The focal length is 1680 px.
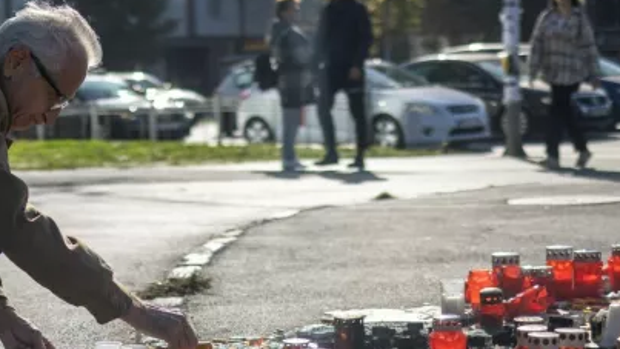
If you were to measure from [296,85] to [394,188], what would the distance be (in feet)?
13.7

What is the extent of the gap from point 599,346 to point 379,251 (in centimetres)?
402

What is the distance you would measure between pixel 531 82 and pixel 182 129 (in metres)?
20.0

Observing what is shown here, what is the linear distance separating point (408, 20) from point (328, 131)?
44.2 meters

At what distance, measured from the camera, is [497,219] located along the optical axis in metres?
11.9

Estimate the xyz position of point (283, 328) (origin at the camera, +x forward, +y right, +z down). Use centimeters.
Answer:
(681, -11, 62)

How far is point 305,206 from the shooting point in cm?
1387

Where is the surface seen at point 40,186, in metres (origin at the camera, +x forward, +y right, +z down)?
(17.21, -2.77, 0.13)

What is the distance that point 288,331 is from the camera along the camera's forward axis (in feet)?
22.0

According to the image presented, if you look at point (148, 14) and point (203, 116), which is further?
point (148, 14)

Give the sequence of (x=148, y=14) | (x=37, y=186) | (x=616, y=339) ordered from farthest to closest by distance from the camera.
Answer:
(x=148, y=14) → (x=37, y=186) → (x=616, y=339)

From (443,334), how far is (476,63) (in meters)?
26.9

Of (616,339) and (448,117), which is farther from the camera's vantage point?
(448,117)

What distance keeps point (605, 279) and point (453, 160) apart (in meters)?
14.5

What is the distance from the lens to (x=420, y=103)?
27723 mm

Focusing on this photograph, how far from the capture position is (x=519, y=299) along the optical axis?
6.50 metres

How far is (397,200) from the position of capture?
46.0 feet

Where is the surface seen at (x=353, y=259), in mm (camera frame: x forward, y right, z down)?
(9485, 241, 476)

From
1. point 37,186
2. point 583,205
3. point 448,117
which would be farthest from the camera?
point 448,117

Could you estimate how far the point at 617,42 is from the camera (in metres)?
56.4

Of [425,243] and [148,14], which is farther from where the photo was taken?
[148,14]

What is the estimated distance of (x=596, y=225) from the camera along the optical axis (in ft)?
36.9

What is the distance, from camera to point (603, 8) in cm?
5606
